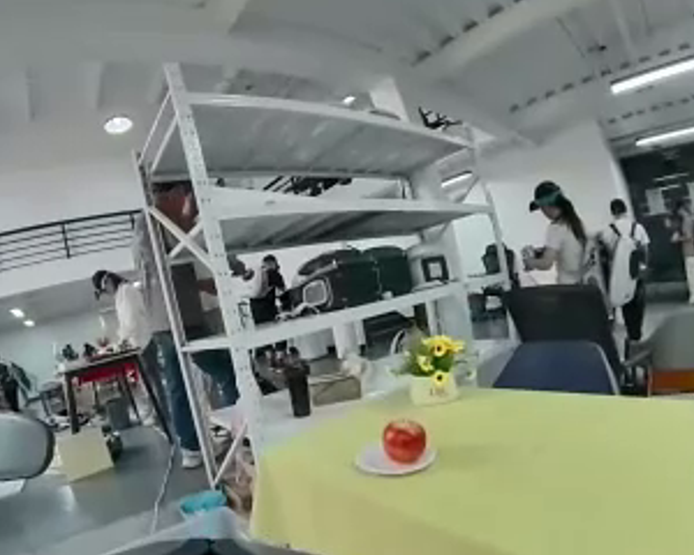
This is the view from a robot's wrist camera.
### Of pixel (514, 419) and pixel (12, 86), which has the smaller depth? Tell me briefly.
The nearer one is pixel (514, 419).

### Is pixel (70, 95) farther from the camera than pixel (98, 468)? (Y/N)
Y

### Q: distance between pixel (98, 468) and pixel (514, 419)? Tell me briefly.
Roughly 7.7 feet in a straight line.

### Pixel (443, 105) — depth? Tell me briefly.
Depth: 11.3 feet.

